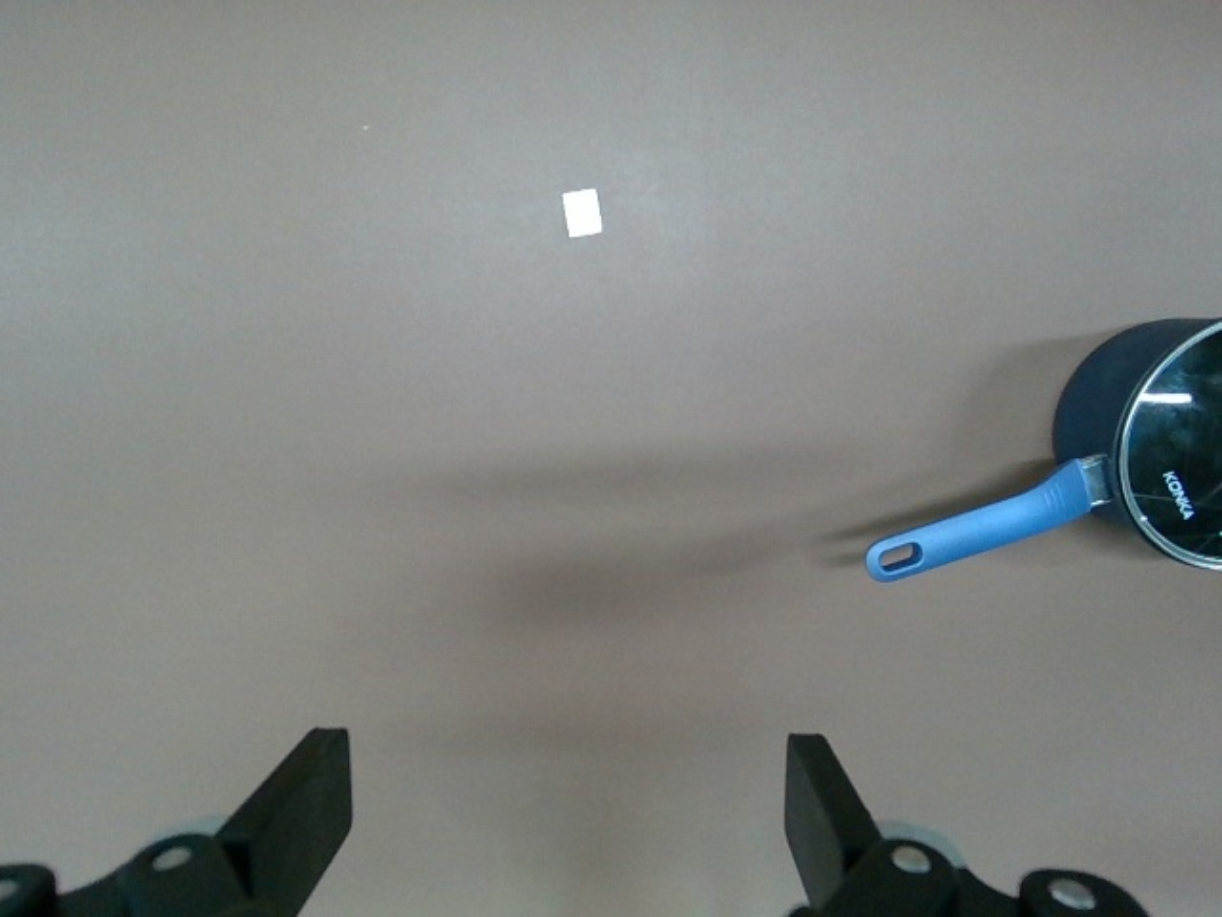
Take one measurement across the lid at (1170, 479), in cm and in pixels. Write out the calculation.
Real span ≈ 12.9 cm
Edges: (1170, 356), (1170, 553)
Span in pixels = 553 - 356 = 197 px
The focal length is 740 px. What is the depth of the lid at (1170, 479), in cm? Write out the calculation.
Depth = focal length · real span / span in pixels = 740 · 12.9 / 197 = 48.5 cm
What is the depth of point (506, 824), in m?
0.627
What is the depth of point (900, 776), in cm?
61.2
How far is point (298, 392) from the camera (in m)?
0.553
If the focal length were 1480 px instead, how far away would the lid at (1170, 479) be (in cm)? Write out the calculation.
Depth = focal length · real span / span in pixels = 1480 · 12.9 / 197 = 96.9 cm
